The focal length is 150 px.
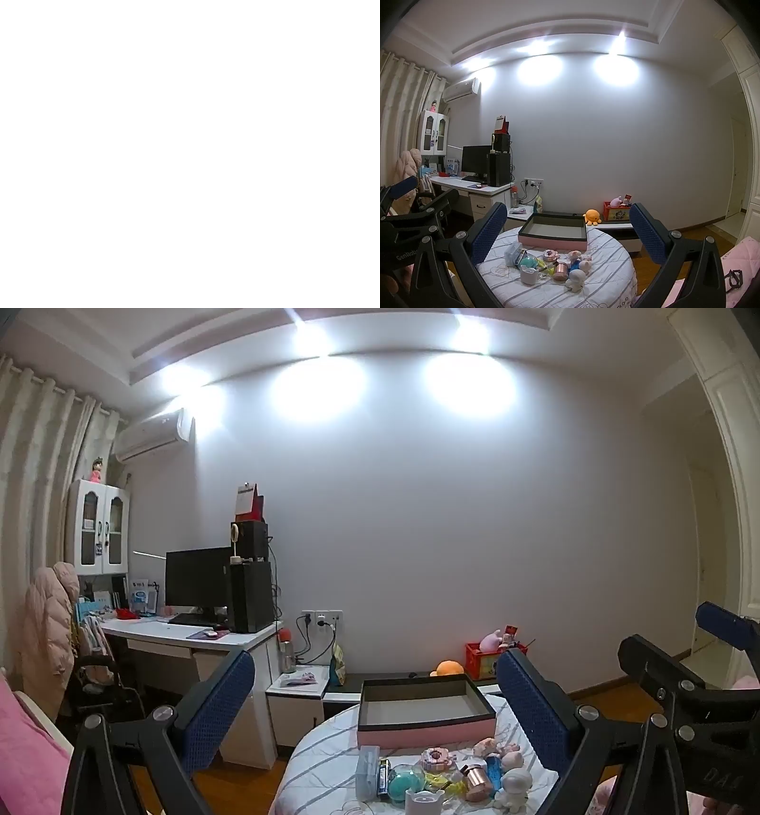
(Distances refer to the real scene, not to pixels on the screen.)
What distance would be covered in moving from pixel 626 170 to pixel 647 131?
0.572 m

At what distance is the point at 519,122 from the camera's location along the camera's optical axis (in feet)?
5.729

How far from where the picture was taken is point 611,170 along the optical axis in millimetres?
1652

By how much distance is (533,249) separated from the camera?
49.1cm

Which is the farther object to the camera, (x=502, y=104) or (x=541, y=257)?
(x=502, y=104)

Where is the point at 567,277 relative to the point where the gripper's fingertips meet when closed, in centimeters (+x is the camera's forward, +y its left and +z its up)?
(20.5, -0.2, -30.5)

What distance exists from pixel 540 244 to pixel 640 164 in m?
1.523

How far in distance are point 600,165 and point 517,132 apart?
108.7cm

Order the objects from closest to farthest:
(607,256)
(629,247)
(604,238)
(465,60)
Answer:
(607,256), (604,238), (629,247), (465,60)

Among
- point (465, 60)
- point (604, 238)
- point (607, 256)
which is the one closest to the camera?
point (607, 256)

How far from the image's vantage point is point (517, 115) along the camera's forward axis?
1.748 meters

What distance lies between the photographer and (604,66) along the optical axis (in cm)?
163.4

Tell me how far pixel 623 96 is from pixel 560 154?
3.547ft

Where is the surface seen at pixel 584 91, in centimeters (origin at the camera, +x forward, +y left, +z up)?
(166.5, -21.9, 89.3)

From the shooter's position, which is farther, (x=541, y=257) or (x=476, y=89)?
(x=476, y=89)

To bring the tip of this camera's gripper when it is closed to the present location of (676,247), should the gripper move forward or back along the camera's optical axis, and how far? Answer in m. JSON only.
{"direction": "back", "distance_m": 0.079}

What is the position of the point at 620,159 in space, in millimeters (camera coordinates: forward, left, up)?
(1640, -632, 30)

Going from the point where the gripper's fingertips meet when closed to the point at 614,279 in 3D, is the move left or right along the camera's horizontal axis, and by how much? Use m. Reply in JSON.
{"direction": "right", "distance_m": 0.143}

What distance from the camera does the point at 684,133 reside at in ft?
5.048

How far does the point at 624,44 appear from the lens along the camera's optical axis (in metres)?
1.365

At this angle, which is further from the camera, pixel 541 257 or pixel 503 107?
pixel 503 107

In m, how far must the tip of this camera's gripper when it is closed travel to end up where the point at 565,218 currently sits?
0.657

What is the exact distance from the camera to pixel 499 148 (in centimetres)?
148.2

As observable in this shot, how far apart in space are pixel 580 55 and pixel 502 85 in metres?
1.204

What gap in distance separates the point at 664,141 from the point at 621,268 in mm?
1738

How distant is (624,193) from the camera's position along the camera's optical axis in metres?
1.639

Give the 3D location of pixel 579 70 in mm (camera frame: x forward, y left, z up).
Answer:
(1667, -161, 1223)
